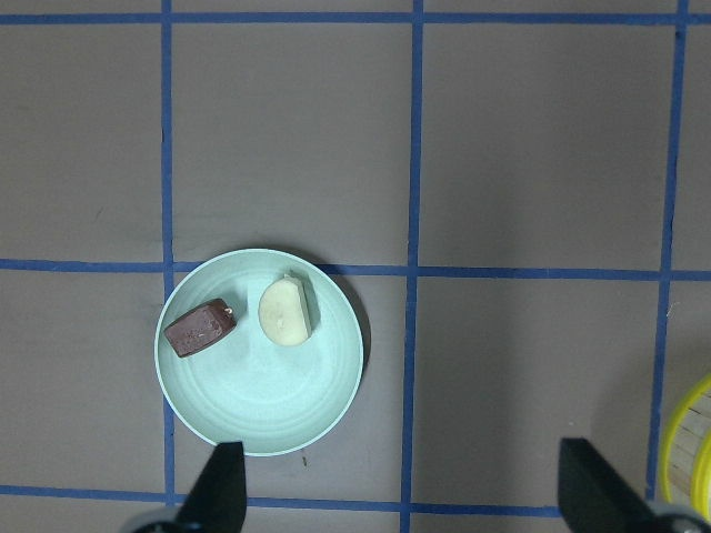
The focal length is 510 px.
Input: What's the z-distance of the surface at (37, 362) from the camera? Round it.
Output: Around 52 cm.
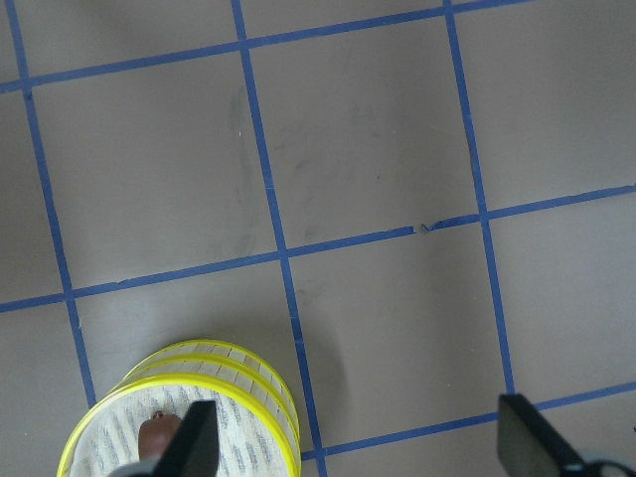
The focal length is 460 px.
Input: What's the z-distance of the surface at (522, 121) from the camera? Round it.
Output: Around 54 cm.
